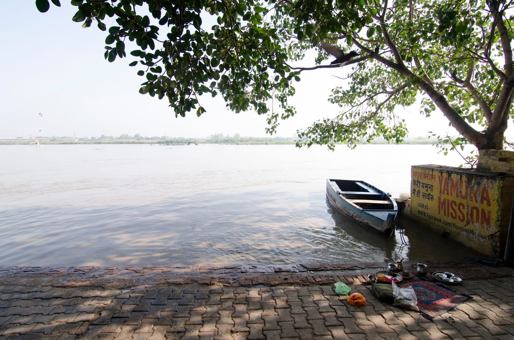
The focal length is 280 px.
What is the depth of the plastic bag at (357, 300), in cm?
368.2
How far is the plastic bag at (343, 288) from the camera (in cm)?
403.1
